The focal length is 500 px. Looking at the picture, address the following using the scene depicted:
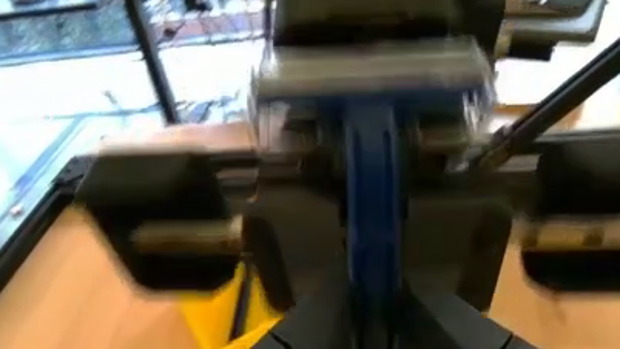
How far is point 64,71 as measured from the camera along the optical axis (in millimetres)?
3424

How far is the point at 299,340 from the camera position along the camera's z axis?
71 mm

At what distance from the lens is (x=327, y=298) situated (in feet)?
0.288

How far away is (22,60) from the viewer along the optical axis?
3507 mm

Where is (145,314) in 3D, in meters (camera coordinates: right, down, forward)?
(-0.153, 0.130, 0.462)

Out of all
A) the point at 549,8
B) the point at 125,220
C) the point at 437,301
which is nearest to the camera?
the point at 437,301

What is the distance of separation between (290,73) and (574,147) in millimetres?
89

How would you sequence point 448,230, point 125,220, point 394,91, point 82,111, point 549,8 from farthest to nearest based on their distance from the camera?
1. point 82,111
2. point 549,8
3. point 125,220
4. point 448,230
5. point 394,91

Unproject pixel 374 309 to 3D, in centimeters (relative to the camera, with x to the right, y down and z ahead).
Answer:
(1.3, 2.7, 9.7)

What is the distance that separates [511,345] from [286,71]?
2.73 inches

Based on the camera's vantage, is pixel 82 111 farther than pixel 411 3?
Yes

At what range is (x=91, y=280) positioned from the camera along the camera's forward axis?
511mm

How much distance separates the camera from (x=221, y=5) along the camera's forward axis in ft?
3.348

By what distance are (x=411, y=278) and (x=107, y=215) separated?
0.104 metres

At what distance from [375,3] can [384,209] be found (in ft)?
0.183

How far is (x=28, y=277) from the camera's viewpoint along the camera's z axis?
53.0cm

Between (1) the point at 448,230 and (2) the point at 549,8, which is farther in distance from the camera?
(2) the point at 549,8

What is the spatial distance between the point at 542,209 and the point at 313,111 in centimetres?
8.9

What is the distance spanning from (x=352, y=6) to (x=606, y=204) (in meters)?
0.099

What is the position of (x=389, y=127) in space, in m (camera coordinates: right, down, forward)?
(0.016, -0.009, 0.101)

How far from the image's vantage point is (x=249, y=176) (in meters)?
0.605

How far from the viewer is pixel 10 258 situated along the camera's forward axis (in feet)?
1.760

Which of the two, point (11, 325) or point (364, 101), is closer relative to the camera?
point (364, 101)
